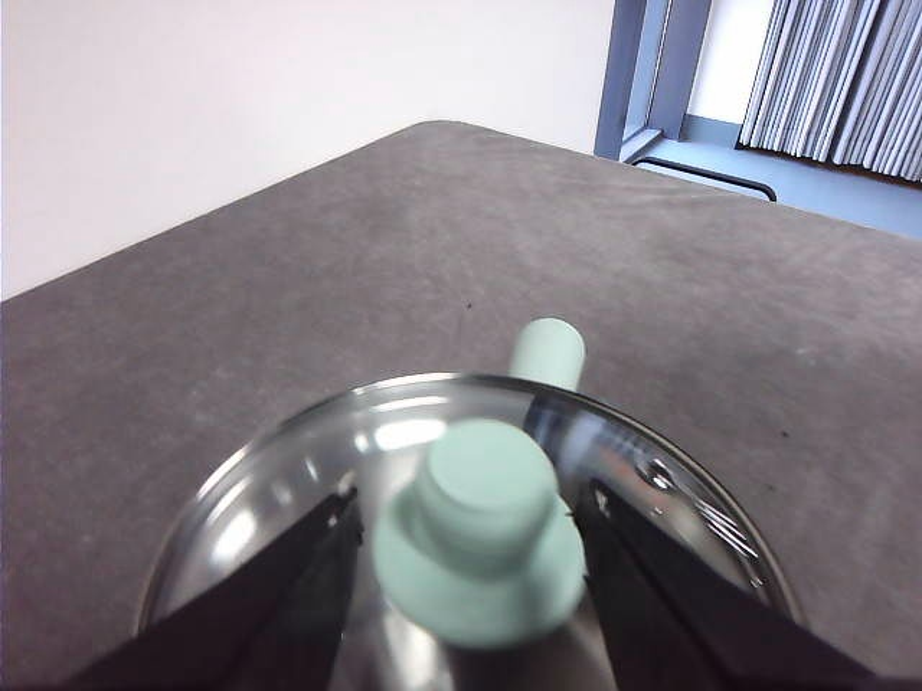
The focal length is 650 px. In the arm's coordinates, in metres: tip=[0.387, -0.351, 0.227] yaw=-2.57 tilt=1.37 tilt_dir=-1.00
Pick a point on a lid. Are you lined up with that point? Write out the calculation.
Lid: at (372, 432)
Where the gripper would land, going straight down: (478, 591)
Offset right in the image ≈ -0.032 m
Offset up in the image ≈ 0.069 m
Image right, in the arm's axes = (cos(yaw), sin(yaw)) = (cos(-2.57), sin(-2.57)) = (-0.841, -0.541)
Image up, in the arm's axes = (-sin(yaw), cos(yaw)) = (0.541, -0.841)
Move = offset right · image right + offset up · image up = -0.032 · (-0.841, -0.541) + 0.069 · (0.541, -0.841) = (0.064, -0.041) m
Goal = tip + move = (0.387, -0.351) + (0.064, -0.041) = (0.451, -0.392) m
Length of the move = √(0.064² + (-0.041)²) = 0.076 m
Lined up (within 0.02 m)? 0.076 ≥ 0.02, so no
